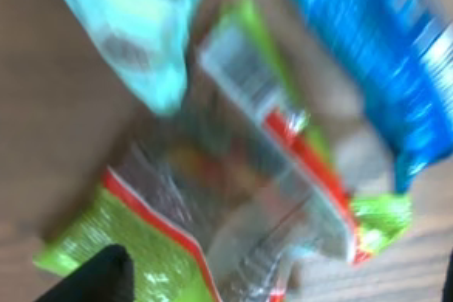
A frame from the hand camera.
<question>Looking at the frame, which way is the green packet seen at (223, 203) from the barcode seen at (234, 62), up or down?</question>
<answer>down</answer>
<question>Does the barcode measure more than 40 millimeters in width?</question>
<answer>No.</answer>
